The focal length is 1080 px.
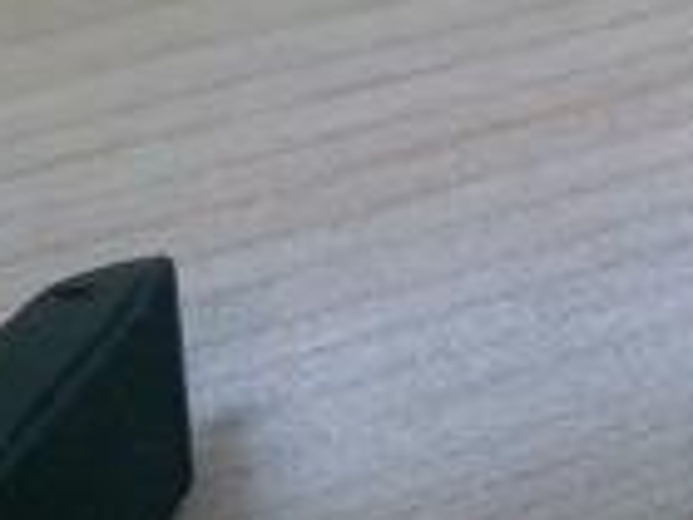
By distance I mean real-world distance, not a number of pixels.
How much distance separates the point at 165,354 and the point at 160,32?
6.2cm

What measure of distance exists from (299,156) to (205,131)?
0.040ft

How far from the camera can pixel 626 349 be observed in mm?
115

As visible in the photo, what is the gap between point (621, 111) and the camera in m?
0.129

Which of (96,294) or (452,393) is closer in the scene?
(96,294)

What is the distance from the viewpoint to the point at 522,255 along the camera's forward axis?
0.121 meters

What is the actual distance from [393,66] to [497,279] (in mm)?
32

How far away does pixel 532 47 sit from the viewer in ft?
0.443

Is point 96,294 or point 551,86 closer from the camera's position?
point 96,294

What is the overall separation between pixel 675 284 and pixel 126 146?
0.067 metres

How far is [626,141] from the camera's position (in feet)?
0.418

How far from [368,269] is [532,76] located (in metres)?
0.033

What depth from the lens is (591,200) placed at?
124 mm

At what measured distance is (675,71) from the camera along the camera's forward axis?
0.432 ft

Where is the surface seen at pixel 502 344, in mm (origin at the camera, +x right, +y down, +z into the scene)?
(17, 9, 116)

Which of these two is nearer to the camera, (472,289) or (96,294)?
(96,294)

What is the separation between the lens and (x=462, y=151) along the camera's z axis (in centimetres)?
12.9

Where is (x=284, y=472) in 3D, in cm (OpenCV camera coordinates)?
(-0.6, 2.2, 11.2)

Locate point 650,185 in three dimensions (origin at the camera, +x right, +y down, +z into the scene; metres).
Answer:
(0.036, -0.009, 0.124)

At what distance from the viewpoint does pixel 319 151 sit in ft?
0.428
